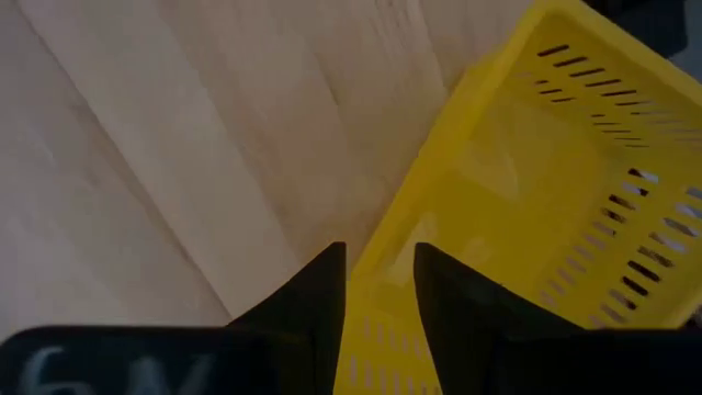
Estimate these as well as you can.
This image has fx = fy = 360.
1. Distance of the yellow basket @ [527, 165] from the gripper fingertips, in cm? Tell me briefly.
My estimate: 12.1 cm.
